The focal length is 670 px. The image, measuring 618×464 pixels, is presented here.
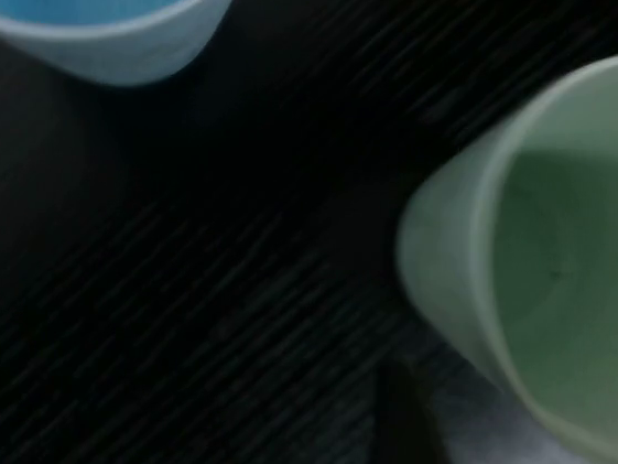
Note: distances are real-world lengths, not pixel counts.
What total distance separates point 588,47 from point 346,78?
8.1cm

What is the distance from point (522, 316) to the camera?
207 mm

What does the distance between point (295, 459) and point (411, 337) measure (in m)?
0.051

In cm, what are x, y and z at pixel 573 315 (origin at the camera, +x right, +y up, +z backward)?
(7.6, -2.4, -19.5)

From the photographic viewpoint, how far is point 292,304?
0.679 feet

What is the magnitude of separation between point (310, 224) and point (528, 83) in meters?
0.085

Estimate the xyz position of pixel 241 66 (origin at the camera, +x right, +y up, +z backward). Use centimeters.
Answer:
(-2.1, 5.2, -21.3)

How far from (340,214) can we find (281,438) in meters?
0.071

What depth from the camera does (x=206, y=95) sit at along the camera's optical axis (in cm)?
21.2

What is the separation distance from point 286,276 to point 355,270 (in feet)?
0.070

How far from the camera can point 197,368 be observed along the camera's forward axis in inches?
8.05

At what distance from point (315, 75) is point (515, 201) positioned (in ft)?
0.242

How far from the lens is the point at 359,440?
206 mm

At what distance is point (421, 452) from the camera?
0.273ft

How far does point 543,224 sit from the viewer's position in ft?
0.687

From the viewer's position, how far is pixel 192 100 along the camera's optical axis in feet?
0.693

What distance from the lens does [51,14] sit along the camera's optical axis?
0.199 m

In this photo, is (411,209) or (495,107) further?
(495,107)

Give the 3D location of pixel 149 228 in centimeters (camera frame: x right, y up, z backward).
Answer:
(-5.0, 0.1, -20.9)
